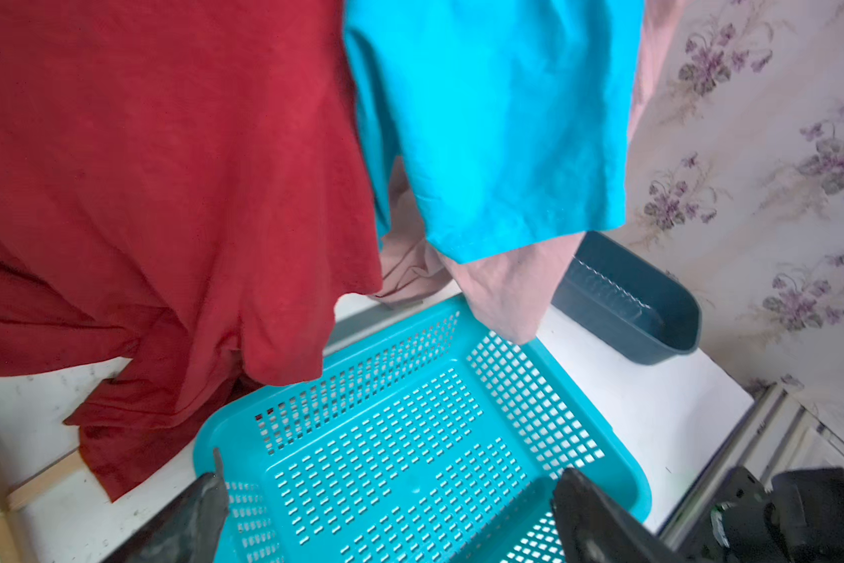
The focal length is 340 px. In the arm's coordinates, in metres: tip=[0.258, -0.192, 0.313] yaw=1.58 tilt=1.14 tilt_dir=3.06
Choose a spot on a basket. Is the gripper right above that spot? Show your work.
Basket: at (392, 466)
Where the gripper would land: (337, 551)
Gap right in the picture ≈ 0.056 m
Gap up in the picture ≈ 0.074 m
Picture right, in the arm's axes = (cos(yaw), sin(yaw)) = (cos(1.58), sin(1.58)) = (-0.009, 1.000)
Picture up, in the arm's axes = (-sin(yaw), cos(yaw)) = (-1.000, -0.009)
Move = gap right · picture right + gap up · picture up = 0.056 · (-0.009, 1.000) + 0.074 · (-1.000, -0.009) = (-0.075, 0.055) m
Target = tip + move = (0.258, -0.192) + (-0.075, 0.055) = (0.183, -0.137) m
Length of the move = √((-0.075)² + 0.055²) = 0.093 m
Lined up (within 0.02 m)? 0.093 ≥ 0.02, so no
